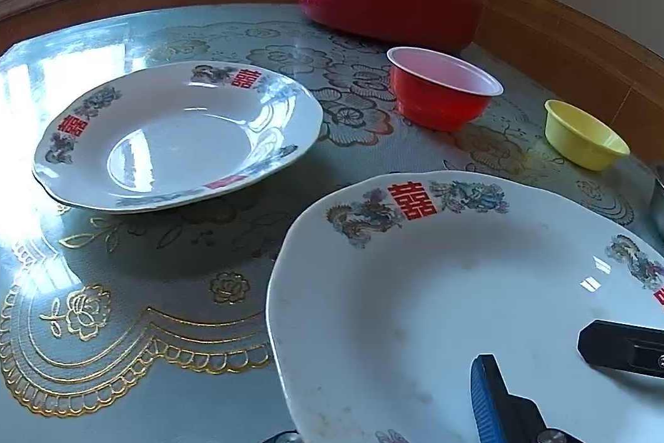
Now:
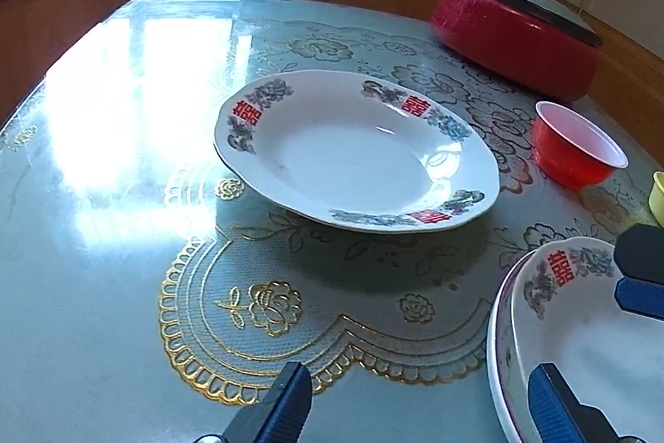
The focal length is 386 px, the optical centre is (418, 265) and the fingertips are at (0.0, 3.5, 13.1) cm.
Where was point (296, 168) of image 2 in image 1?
[115, 167]
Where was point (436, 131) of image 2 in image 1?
[264, 97]
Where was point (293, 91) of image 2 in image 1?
[121, 94]
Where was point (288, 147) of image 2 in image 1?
[111, 150]
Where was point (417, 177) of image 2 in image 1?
[240, 147]
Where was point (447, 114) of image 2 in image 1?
[278, 78]
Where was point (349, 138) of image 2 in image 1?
[175, 126]
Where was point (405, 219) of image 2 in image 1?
[195, 190]
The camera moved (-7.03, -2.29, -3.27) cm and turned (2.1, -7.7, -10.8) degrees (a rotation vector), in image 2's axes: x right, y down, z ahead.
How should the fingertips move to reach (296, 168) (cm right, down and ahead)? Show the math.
Same point in image 1: (115, 167)
Lens distortion: too large to triangulate
Estimated depth ≈ 24.9 cm
Right of the camera ≈ -8.4 cm
Down from the camera ≈ -6.7 cm
Offset = (right, down, depth) - fingertips = (-8.4, -6.7, 24.9) - (0.0, 3.5, 13.1) = (-8.4, -10.2, 11.8) cm
Between the fingers? no
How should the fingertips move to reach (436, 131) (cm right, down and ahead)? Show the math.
Same point in image 1: (264, 97)
Lens distortion: too large to triangulate
Estimated depth ≈ 30.6 cm
Right of the camera ≈ 1.5 cm
Down from the camera ≈ -11.1 cm
Offset = (right, down, depth) - fingertips = (1.5, -11.1, 30.6) - (0.0, 3.5, 13.1) = (1.5, -14.6, 17.5) cm
Between the fingers? no
